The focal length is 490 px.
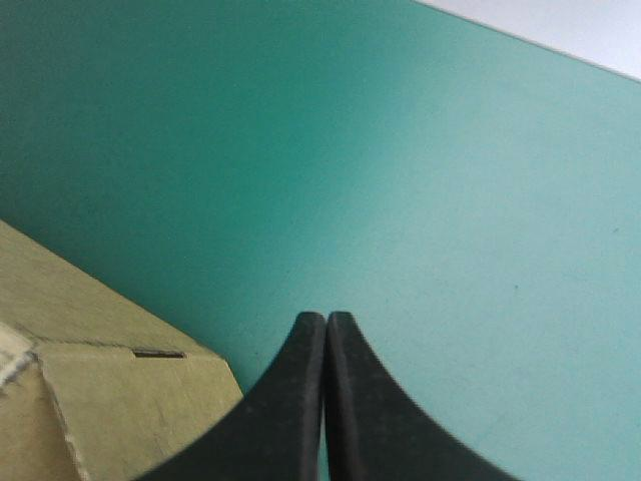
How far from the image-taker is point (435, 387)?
343 millimetres

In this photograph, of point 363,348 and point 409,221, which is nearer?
point 363,348

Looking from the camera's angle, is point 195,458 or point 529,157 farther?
point 529,157

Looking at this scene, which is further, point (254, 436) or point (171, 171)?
point (171, 171)

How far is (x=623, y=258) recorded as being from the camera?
37.0 cm

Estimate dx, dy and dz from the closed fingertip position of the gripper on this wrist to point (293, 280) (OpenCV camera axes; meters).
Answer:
(-0.021, 0.016, 0.255)

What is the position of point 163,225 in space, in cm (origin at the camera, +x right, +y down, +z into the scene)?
(-12.5, 0.7, 39.7)

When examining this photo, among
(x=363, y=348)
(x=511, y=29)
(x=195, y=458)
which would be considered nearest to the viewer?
(x=195, y=458)

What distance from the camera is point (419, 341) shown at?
0.355 meters

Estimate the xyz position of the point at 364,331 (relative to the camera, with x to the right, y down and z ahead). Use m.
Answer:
(0.032, 0.083, 0.359)

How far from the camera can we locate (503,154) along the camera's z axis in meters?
0.407

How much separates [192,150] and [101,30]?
16.5 centimetres

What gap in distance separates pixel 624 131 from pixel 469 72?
0.135 m

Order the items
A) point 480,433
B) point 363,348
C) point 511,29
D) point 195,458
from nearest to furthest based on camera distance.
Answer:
point 195,458 < point 363,348 < point 480,433 < point 511,29

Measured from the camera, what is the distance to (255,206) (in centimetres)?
40.1

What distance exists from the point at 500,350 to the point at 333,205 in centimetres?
16.2

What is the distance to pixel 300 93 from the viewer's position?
43.9cm

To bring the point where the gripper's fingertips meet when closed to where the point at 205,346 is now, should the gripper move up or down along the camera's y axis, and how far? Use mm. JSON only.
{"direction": "down", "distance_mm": 61}

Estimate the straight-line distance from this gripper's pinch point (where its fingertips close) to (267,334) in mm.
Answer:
250

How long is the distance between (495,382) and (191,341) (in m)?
0.212

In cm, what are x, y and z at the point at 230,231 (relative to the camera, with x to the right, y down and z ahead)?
(-7.1, 1.2, 39.4)

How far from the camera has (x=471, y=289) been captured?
367 millimetres

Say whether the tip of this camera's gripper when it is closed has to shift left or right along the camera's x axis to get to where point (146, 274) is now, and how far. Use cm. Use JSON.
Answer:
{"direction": "left", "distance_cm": 13.4}

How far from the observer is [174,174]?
1.353 feet

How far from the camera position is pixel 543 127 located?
0.415 meters

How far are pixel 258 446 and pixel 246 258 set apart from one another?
32.3 centimetres

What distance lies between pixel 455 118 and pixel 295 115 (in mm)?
136
